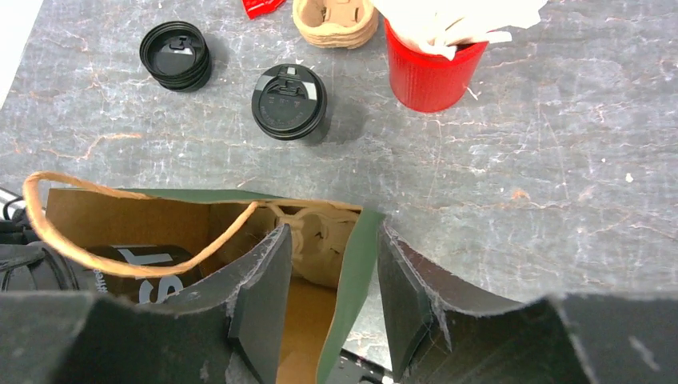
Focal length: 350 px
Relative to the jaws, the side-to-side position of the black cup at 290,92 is 2.0 in to the left.
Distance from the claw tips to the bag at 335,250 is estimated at 11.6 in.
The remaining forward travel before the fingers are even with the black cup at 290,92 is 10.1 in.
